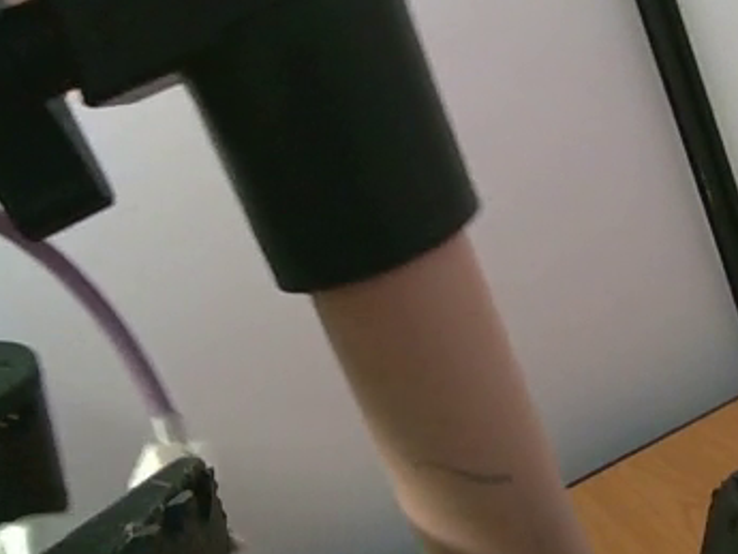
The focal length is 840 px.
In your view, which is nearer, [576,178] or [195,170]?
[195,170]

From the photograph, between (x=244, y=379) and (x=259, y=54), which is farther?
(x=244, y=379)

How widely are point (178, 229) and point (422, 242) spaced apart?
70.2 cm

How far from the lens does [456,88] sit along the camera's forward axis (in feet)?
2.564

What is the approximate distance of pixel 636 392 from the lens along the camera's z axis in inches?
33.88

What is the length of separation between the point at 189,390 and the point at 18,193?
2.376ft

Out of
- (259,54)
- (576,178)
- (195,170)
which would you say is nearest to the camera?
(259,54)

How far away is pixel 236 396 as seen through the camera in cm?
80.1

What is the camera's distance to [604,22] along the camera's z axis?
78.8 cm

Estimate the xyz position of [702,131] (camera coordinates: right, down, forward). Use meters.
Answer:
(0.332, -0.144, 0.795)

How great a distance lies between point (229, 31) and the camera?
0.078 meters

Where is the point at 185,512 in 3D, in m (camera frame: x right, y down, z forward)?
(-0.017, 0.022, 0.082)

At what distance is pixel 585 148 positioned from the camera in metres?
0.809

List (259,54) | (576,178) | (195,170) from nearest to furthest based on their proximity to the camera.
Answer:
(259,54)
(195,170)
(576,178)

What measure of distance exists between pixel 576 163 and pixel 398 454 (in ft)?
2.483

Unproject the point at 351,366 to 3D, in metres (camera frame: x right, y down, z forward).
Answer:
(-0.002, 0.010, 0.092)

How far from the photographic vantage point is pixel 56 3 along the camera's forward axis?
0.079m

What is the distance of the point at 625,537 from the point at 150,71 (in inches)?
26.72

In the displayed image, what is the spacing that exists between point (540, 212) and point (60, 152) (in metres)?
0.754

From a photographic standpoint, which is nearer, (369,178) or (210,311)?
(369,178)

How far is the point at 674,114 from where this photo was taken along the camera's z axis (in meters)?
0.808

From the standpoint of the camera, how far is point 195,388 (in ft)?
2.608

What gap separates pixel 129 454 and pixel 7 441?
1.717 ft
